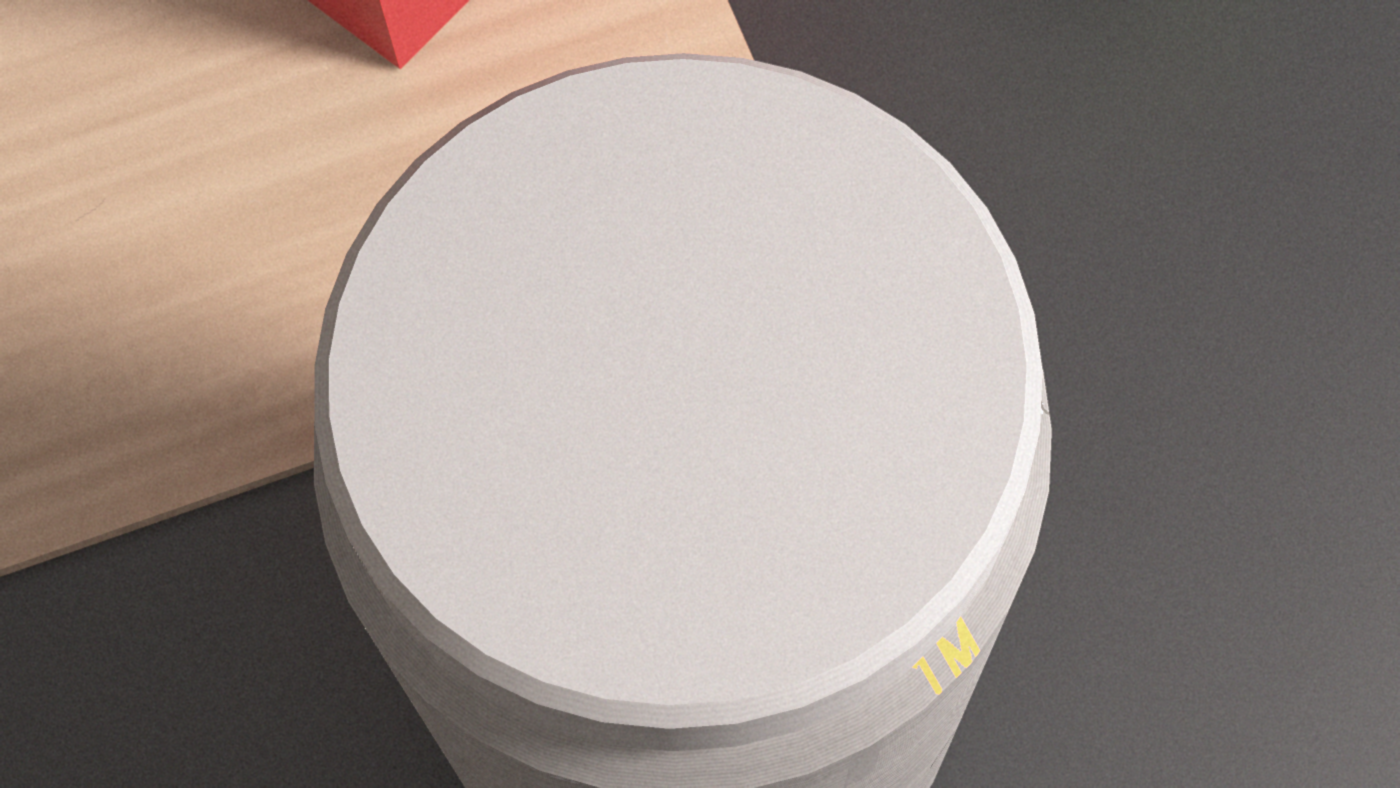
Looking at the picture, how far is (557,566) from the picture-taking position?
0.22 m

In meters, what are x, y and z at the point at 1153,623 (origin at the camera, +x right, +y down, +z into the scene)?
(0.076, 0.038, 0.346)

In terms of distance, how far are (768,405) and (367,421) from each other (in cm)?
4.4

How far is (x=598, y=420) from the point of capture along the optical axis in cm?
22.5

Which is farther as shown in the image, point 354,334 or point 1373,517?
point 1373,517

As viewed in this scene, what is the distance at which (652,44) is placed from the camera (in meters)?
0.39

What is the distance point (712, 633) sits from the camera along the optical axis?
21.6 centimetres

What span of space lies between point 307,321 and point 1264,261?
17.1cm

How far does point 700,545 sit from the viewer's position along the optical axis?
0.720 ft

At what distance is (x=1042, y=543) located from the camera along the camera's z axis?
351 millimetres

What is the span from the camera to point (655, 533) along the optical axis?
0.722 feet

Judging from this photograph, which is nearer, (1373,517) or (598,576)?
(598,576)

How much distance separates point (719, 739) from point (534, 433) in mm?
38

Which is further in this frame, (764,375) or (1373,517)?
(1373,517)

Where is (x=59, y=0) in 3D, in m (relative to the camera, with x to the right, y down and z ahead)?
(-0.121, -0.075, 0.392)

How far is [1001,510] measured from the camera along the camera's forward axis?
221mm

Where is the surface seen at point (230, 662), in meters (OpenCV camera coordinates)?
(-0.079, 0.045, 0.346)

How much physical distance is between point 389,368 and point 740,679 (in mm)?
52

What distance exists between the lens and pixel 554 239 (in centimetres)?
23.3

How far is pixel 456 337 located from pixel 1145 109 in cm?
19.4
